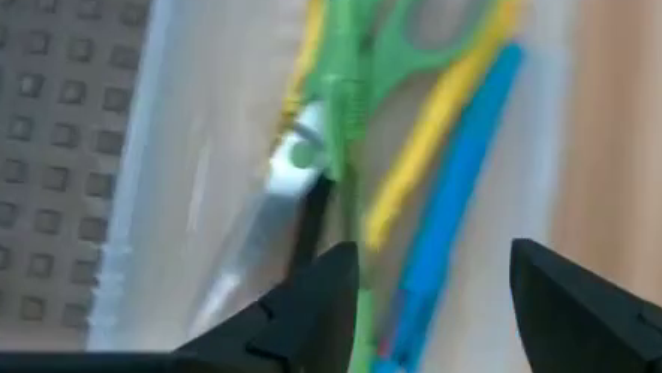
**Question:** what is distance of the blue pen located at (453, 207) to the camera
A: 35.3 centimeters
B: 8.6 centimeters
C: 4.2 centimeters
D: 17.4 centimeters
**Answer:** D

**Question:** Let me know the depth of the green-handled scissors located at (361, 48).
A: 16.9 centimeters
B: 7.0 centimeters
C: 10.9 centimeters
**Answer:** A

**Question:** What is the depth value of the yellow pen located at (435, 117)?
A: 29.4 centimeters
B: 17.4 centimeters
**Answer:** B

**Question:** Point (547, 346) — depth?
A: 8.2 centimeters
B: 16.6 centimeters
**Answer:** A

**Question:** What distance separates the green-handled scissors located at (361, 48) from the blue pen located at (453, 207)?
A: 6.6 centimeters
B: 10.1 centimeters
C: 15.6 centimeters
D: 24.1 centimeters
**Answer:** A

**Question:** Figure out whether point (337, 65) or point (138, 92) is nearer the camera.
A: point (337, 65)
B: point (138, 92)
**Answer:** A

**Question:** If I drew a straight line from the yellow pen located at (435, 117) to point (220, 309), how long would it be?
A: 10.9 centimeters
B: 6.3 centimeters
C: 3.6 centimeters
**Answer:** A

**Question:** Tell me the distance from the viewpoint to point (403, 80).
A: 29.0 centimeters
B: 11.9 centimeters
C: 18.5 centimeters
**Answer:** C

